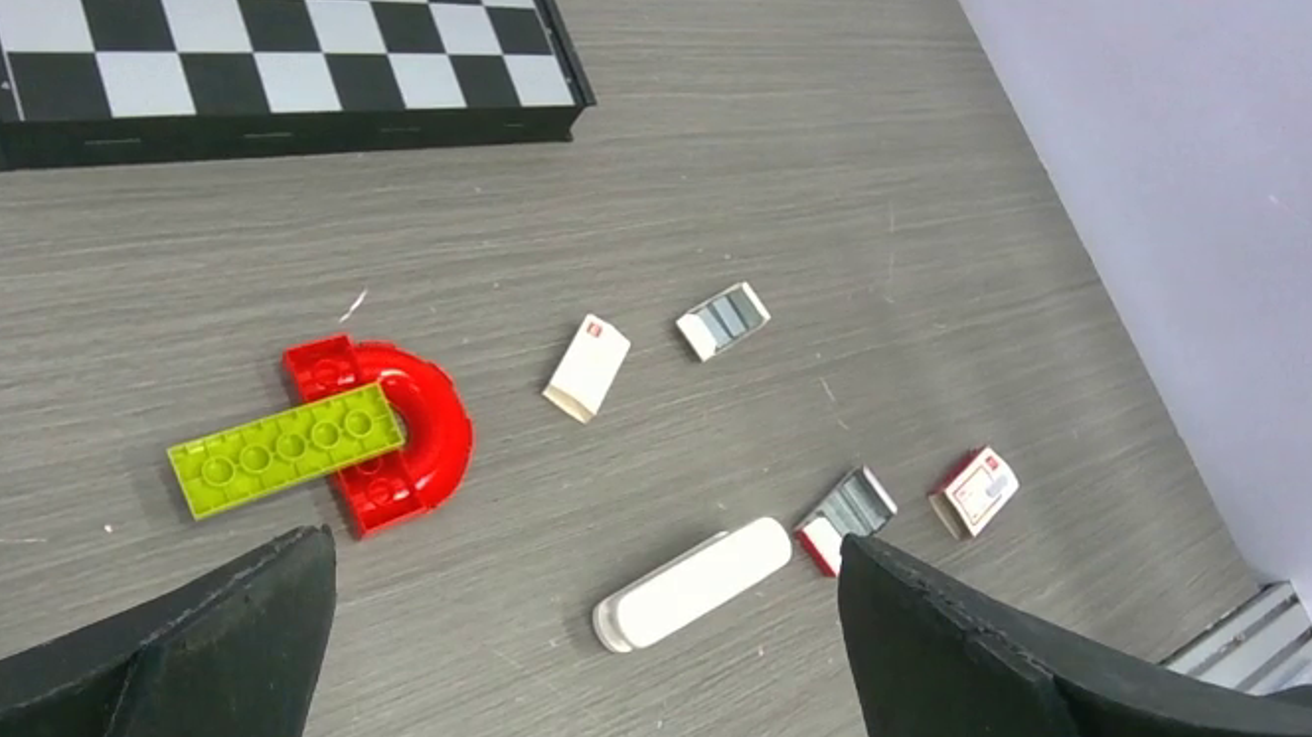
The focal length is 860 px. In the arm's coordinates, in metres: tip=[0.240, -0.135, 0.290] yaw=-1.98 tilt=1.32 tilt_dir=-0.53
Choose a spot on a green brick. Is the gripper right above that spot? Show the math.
Green brick: pixel (334, 433)
Spot straight below the gripper: (328, 712)
Error right in the image: about -0.017 m
Error up in the image: about 0.118 m
Image right, in the arm's axes = (cos(yaw), sin(yaw)) = (cos(-1.98), sin(-1.98)) = (-0.398, -0.917)
Image up, in the arm's axes = (-sin(yaw), cos(yaw)) = (0.917, -0.398)
Move = error right * image right + error up * image up = -0.017 * (-0.398, -0.917) + 0.118 * (0.917, -0.398) = (0.115, -0.031) m
New position = tip + move = (0.240, -0.135) + (0.115, -0.031) = (0.355, -0.166) m
Length of the move = sqrt(0.115^2 + (-0.031)^2) = 0.119 m
Lined up (within 0.02 m)? 0.119 >= 0.02, so no
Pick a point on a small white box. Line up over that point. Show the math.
Small white box: pixel (595, 354)
Spot straight below the gripper: (328, 712)
Error right in the image: about 0.119 m
Error up in the image: about 0.196 m
Image right, in the arm's axes = (cos(yaw), sin(yaw)) = (cos(-1.98), sin(-1.98)) = (-0.398, -0.917)
Image up, in the arm's axes = (-sin(yaw), cos(yaw)) = (0.917, -0.398)
Move = error right * image right + error up * image up = 0.119 * (-0.398, -0.917) + 0.196 * (0.917, -0.398) = (0.132, -0.187) m
New position = tip + move = (0.240, -0.135) + (0.132, -0.187) = (0.372, -0.322) m
Length of the move = sqrt(0.132^2 + (-0.187)^2) = 0.229 m
Lined up before moving (within 0.02 m)? 0.229 >= 0.02, so no
